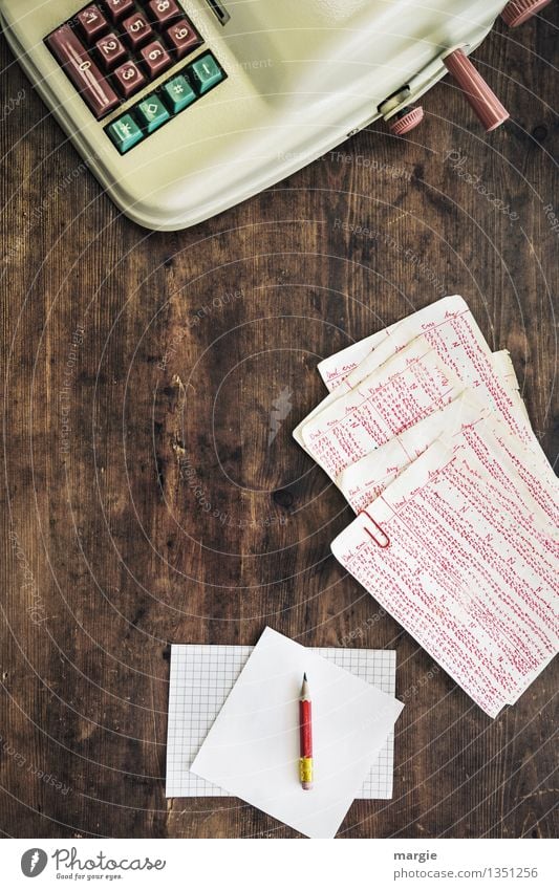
| depth of the graph paper notepad at (216, 685) (inches) | 32.2 |
| spatial distance the red pencil at (305, 737) to the red number key at (82, 71) (inches) | 16.8 |
| line length the pink lever knob at (476, 90) to the stack of handwritten paper at (445, 498) (inches) | 10.1 |
| spatial distance the spot at pixel (534, 382) to the graph paper notepad at (216, 685) (inches) | 11.3 |
| camera-to-red pencil at (305, 737) distance (inches) | 32.1 |
